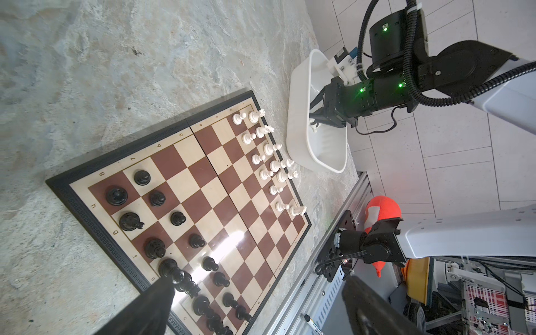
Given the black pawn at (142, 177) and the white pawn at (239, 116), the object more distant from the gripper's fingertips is the white pawn.
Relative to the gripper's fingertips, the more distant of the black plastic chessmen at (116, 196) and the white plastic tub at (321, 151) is the white plastic tub.
